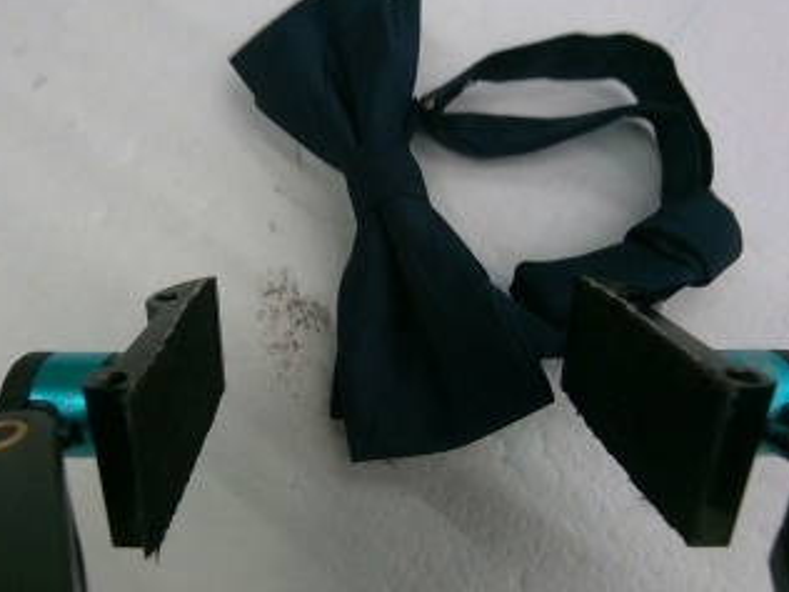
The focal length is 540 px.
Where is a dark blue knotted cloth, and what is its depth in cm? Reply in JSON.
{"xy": [445, 340], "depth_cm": 11.0}
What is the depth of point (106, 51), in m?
0.164
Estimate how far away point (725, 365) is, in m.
0.066
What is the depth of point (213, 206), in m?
0.147
